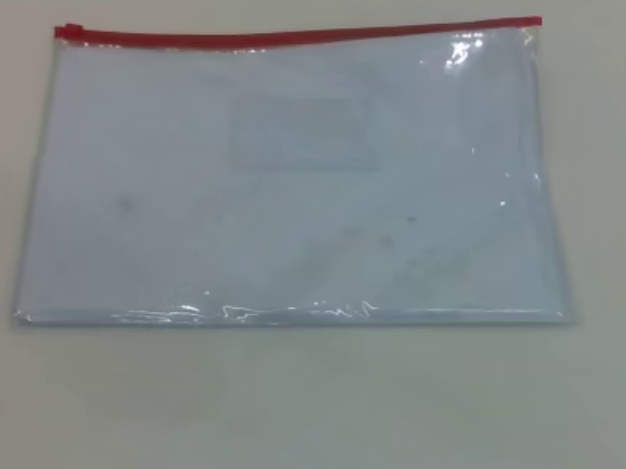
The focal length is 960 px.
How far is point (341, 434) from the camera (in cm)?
51.7
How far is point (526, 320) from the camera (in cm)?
56.5
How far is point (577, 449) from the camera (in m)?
0.523
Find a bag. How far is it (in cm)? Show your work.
Location: (295, 192)
Opposite edges: (34, 174), (545, 171)
Span in pixels = √((545 - 34)² + (174 - 171)²) = 511 px
Actual span ≈ 31.9 cm
Distance = focal length × actual span / span in pixels = 960 × 31.9 / 511 = 59.9 cm
